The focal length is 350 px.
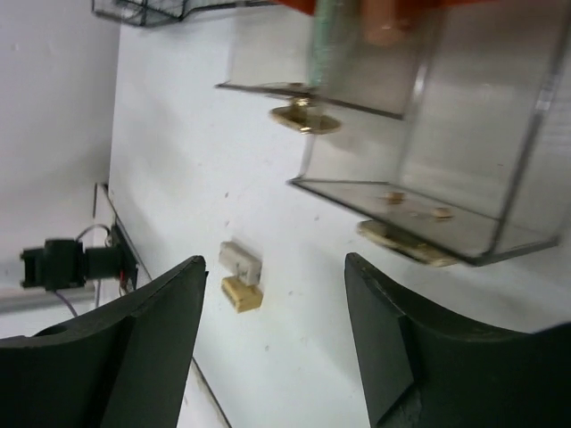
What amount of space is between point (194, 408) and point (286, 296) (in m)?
0.24

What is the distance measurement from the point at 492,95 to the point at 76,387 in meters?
0.17

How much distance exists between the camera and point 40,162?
79.8 centimetres

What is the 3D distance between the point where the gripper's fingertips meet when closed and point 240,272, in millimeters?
156

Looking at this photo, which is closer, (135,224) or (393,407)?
(393,407)

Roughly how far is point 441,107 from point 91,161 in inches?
34.95

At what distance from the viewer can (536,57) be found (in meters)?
0.14

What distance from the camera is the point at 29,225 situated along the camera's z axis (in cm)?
83.4

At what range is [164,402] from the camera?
99 millimetres

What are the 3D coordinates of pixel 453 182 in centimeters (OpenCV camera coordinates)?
(7.7, -1.6, 16.3)

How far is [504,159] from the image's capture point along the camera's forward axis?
0.15 m

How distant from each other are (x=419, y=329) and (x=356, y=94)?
0.17m

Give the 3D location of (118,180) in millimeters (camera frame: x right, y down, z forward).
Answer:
(-340, -72, 705)

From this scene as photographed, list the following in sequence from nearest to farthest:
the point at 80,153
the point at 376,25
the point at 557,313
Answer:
1. the point at 557,313
2. the point at 376,25
3. the point at 80,153

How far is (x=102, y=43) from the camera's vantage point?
77.3 cm

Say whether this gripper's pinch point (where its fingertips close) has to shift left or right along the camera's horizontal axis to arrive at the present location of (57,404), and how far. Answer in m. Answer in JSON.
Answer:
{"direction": "left", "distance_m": 0.033}

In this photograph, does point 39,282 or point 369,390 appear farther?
point 39,282

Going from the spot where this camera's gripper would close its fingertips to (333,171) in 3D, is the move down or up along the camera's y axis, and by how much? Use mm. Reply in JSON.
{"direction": "up", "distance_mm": 48}

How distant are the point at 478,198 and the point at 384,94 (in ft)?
0.25

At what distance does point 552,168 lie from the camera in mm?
133

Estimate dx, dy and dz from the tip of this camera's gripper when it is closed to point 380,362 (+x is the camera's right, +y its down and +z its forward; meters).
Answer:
(0.030, 0.020, -0.056)

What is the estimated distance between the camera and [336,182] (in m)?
0.22

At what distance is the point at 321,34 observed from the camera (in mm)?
208

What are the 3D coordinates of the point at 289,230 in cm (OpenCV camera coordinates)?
(0.2, 1.0, 26.2)

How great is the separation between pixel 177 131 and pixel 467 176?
363mm

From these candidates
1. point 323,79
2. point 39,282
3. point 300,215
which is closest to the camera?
point 323,79

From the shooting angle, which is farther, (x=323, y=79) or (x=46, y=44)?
(x=46, y=44)
